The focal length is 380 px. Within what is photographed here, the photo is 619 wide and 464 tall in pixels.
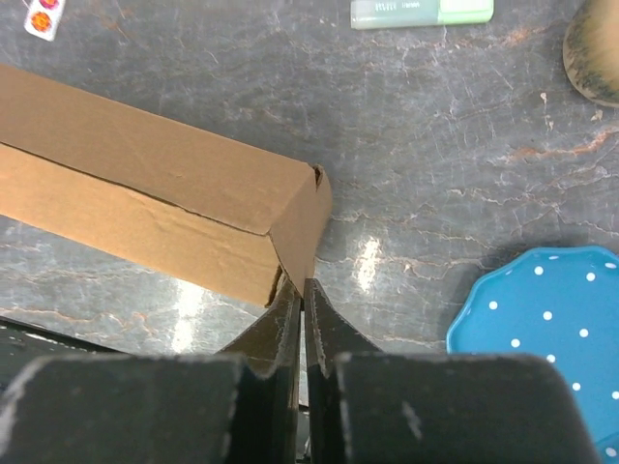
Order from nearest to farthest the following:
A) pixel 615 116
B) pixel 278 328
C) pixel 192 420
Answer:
pixel 192 420, pixel 278 328, pixel 615 116

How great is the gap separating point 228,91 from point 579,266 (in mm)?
341

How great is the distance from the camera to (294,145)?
0.34 m

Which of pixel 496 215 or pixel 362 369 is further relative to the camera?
pixel 496 215

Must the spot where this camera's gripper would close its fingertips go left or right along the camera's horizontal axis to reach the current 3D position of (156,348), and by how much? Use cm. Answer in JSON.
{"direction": "left", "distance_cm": 14.3}

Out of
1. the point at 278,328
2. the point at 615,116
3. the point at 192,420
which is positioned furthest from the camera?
the point at 615,116

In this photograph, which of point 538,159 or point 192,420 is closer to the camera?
point 192,420

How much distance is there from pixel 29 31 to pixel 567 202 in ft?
1.68

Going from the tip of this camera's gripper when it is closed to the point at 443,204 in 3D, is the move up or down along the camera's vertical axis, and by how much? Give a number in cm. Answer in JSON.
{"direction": "up", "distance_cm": 4.6}

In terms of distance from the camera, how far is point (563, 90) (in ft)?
1.05

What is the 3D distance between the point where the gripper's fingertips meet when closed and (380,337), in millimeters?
219

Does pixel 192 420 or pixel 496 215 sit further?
pixel 496 215

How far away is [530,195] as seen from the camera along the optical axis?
12.87 inches

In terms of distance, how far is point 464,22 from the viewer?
0.32m

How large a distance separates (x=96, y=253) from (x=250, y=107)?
0.659 feet

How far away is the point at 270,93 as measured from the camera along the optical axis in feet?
1.11

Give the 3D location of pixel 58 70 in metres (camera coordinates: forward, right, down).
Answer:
(0.350, -0.233, -0.153)

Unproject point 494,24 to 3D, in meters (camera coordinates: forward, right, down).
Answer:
(0.321, 0.160, -0.179)

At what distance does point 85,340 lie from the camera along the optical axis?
1.199 feet

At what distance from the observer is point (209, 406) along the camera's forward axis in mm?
32

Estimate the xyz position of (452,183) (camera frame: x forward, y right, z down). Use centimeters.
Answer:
(33.1, 12.7, -4.4)

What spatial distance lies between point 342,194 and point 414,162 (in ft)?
0.23

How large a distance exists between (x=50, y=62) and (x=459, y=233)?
0.41 m

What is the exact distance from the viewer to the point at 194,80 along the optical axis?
0.34 m

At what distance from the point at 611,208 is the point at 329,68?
0.898 feet

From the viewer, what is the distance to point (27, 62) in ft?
1.15

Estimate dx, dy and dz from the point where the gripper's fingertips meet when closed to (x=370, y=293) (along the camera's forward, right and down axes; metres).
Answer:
(0.193, 0.059, 0.034)
